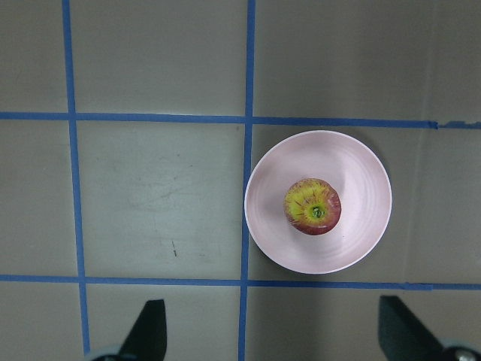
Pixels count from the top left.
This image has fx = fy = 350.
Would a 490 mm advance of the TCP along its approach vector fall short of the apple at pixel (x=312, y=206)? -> no
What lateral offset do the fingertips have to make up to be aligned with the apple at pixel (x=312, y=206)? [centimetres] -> Should be 7.3 cm right.
